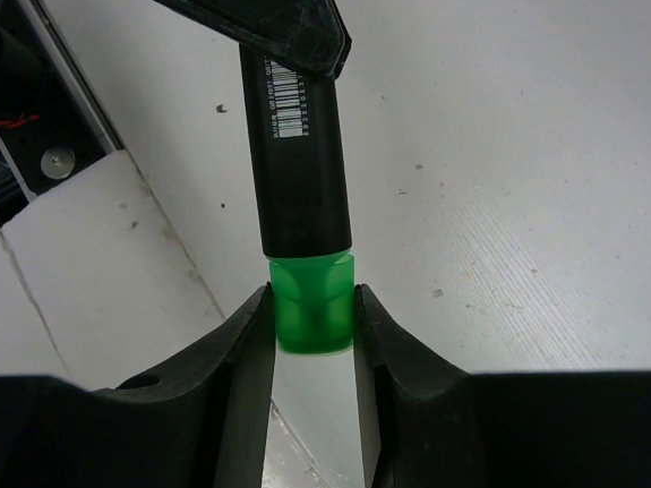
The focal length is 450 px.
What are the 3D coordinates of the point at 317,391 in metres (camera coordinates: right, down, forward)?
(-0.006, 0.118, 0.362)

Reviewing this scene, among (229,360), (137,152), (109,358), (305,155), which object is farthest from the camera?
(137,152)

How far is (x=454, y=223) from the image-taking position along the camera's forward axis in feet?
1.231

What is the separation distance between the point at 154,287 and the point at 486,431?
0.378 meters

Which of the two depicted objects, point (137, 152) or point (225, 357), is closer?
point (225, 357)

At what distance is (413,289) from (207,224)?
7.15 inches

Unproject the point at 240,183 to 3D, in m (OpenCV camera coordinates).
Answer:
(-0.073, -0.052, 0.386)

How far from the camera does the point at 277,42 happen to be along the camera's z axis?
110 millimetres

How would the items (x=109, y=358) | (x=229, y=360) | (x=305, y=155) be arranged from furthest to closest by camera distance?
(x=109, y=358)
(x=305, y=155)
(x=229, y=360)

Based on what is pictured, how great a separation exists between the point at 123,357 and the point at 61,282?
0.277 ft

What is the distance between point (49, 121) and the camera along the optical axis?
0.395m

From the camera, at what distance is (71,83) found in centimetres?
40.2

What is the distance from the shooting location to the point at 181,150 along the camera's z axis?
39.2 centimetres

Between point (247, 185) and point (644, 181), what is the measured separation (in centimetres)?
34.0

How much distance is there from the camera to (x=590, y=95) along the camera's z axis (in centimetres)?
38.5

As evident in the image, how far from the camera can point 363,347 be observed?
9.2cm

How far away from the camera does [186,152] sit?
39.2 centimetres

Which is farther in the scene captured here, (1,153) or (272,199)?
(1,153)

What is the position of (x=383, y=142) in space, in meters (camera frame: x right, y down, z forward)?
(0.050, -0.088, 0.387)

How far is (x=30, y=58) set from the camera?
0.373 m

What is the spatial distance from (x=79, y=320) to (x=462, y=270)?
12.67 inches

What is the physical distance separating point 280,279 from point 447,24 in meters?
0.357

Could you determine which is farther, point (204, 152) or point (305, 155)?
point (204, 152)
